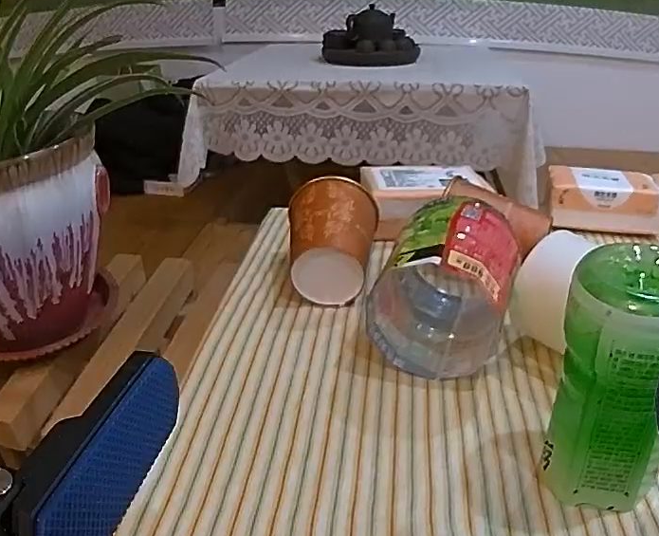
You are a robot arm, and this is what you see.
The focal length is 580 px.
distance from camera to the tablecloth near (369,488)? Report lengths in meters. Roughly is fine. 0.28m
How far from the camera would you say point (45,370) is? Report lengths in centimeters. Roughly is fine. 39cm
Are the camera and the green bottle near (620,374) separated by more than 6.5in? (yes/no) yes
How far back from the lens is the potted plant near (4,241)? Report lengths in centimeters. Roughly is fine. 33cm
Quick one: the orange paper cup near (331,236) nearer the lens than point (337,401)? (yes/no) no
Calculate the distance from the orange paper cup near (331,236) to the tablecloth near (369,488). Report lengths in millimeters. 187mm
